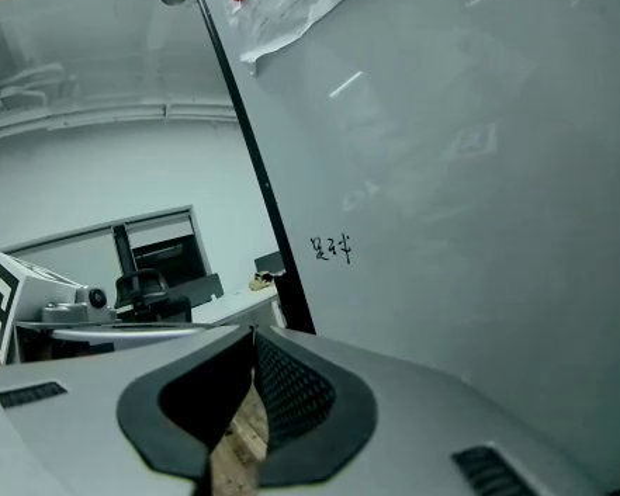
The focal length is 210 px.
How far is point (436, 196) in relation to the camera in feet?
0.482

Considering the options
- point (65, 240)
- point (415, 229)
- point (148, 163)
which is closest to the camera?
point (415, 229)

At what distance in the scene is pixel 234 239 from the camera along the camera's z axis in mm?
2246

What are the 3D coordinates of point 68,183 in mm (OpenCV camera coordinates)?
(-2192, -553, 1102)

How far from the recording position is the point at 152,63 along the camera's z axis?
4.571 feet

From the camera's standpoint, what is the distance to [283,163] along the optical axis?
227mm

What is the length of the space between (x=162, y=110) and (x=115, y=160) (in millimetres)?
724

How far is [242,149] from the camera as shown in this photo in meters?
2.410

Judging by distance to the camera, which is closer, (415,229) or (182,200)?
(415,229)

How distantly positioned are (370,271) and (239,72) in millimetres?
295

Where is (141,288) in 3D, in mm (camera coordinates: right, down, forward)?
(-915, 255, 939)

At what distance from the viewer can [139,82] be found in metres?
1.482

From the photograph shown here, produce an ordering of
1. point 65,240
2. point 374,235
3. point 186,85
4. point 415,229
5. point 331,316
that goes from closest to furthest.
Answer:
point 415,229 < point 374,235 < point 331,316 < point 65,240 < point 186,85

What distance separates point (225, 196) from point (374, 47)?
2.370 metres

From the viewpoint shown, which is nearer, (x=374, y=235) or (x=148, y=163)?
(x=374, y=235)

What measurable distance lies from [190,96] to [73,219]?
1.727m

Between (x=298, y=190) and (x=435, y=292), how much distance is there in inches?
6.35

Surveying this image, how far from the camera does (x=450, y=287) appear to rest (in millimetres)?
159

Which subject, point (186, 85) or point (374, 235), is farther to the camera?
point (186, 85)

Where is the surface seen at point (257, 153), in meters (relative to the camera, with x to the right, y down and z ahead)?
(-0.063, -0.121, 0.248)

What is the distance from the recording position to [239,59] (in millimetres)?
210

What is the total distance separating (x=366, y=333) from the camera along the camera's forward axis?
0.736ft

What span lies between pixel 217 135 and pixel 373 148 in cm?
266.1
